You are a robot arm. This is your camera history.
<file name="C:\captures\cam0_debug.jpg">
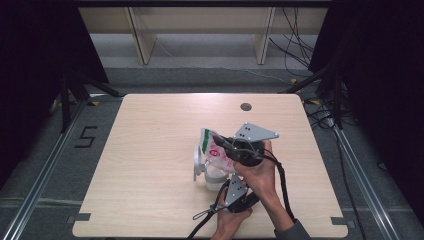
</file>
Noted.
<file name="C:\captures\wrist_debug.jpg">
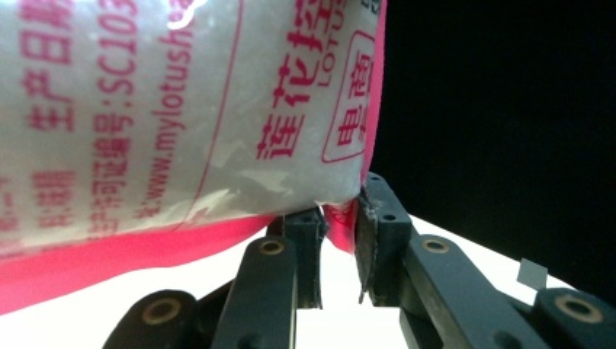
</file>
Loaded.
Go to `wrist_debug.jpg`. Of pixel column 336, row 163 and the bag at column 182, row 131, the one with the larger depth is pixel column 336, row 163.
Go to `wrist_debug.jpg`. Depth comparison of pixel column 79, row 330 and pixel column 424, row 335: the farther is pixel column 79, row 330.
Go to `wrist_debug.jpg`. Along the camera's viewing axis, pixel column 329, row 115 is 7 centimeters out.
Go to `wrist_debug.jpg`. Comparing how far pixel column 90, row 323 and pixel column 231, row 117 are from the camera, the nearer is pixel column 231, row 117.
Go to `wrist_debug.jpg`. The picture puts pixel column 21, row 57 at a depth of 4 centimeters.
